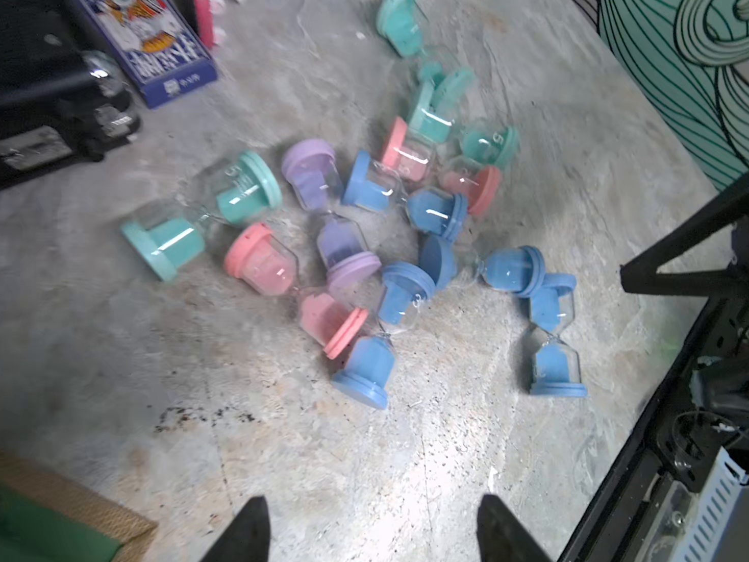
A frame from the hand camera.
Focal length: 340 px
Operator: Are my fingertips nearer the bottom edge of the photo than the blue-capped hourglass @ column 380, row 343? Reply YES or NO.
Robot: YES
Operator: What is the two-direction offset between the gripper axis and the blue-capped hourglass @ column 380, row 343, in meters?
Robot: right: 0.006 meters and down: 0.047 meters
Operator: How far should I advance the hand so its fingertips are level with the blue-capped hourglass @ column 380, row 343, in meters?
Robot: 0.157 meters
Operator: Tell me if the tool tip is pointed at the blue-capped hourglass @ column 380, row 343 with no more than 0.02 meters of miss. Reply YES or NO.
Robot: NO
